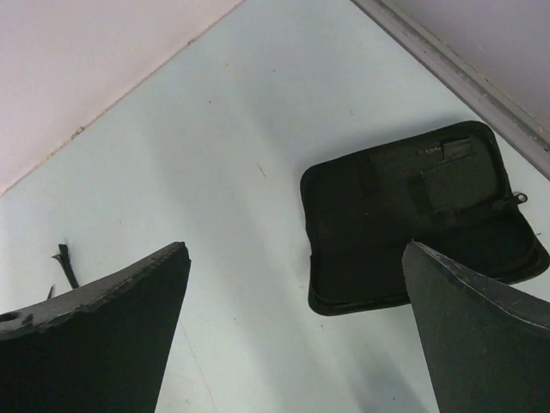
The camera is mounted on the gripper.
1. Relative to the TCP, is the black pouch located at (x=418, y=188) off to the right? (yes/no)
Yes
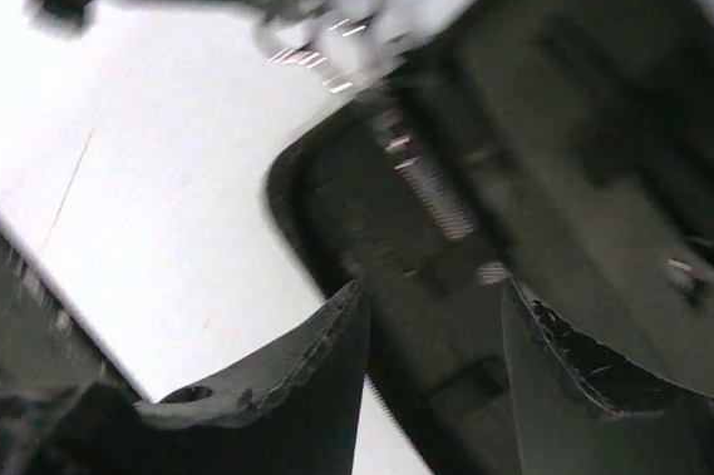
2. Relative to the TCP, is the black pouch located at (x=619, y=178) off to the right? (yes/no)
Yes
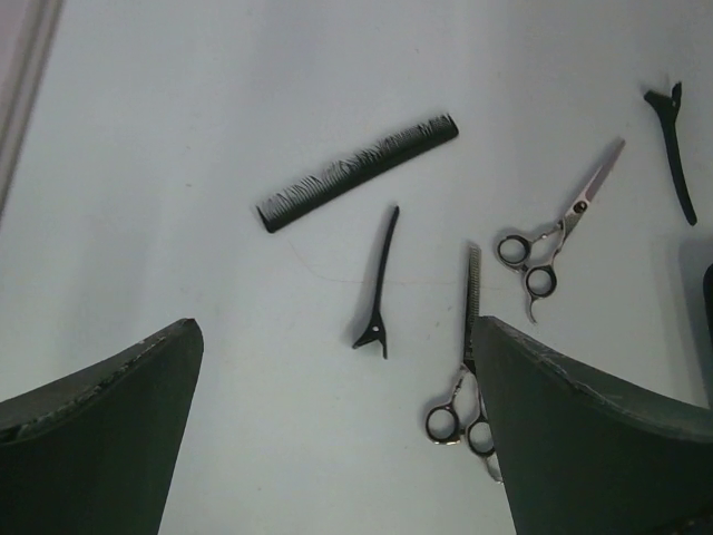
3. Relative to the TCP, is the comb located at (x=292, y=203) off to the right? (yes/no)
No
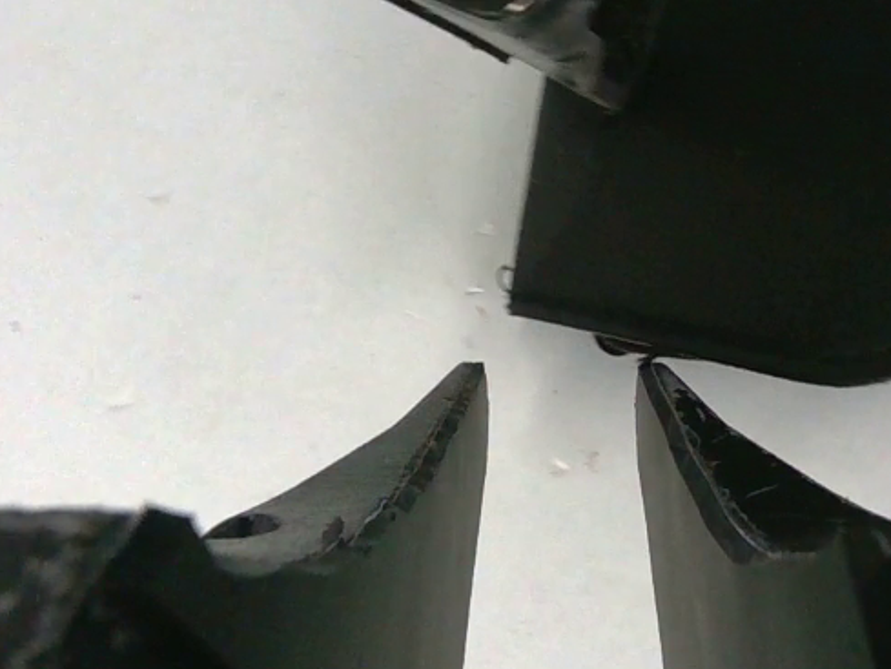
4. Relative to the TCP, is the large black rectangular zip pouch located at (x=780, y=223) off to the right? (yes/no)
Yes
